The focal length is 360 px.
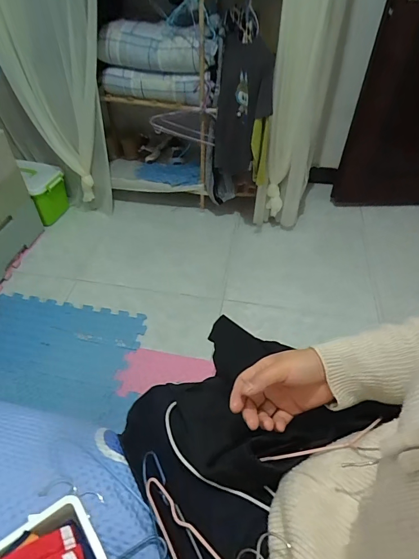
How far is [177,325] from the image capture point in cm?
129.5

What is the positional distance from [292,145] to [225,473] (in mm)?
1288

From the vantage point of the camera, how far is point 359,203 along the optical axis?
1.858m

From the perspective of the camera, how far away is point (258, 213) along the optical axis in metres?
1.698

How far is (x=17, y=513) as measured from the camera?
0.471 m

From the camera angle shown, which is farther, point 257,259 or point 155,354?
point 257,259

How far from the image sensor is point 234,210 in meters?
1.847

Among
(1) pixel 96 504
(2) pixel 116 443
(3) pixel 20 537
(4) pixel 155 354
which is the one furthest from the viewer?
(4) pixel 155 354

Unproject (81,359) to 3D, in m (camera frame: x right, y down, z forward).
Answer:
(-0.417, 0.261, 1.170)

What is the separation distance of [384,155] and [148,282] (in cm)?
124.5

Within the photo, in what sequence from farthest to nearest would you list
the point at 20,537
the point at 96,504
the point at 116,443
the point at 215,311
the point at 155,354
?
1. the point at 215,311
2. the point at 155,354
3. the point at 116,443
4. the point at 96,504
5. the point at 20,537

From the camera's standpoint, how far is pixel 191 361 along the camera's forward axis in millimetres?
1193

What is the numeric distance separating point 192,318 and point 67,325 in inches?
17.38

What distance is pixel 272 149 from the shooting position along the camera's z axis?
136.6 cm

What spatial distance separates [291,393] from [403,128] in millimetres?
1600

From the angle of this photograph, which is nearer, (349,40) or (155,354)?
(155,354)

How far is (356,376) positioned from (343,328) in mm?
1108

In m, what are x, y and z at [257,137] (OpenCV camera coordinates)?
(0.169, -0.497, 1.263)

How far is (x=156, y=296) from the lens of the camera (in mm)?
1405

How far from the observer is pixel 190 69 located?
1479mm

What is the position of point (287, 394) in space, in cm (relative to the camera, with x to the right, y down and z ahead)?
(9.2, 13.6, 42.5)

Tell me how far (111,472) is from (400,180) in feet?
5.986
